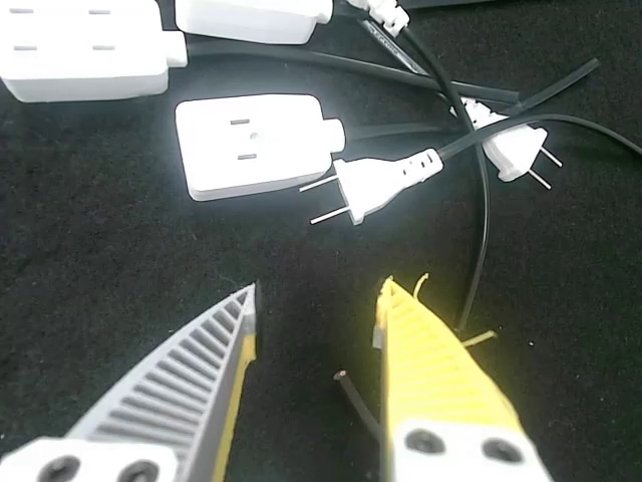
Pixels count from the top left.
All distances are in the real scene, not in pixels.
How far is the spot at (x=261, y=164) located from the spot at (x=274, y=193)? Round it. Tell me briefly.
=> roughly 2 centimetres
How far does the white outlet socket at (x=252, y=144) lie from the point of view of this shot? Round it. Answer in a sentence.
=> That's 15 centimetres.
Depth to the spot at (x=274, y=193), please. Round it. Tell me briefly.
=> About 17 centimetres.
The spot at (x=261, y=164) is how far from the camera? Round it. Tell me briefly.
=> 15 centimetres, roughly.
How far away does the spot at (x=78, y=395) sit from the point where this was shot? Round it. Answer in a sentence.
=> It's 15 centimetres away.
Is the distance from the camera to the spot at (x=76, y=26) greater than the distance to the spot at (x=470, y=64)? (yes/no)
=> no
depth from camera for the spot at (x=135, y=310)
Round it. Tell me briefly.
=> About 16 centimetres.
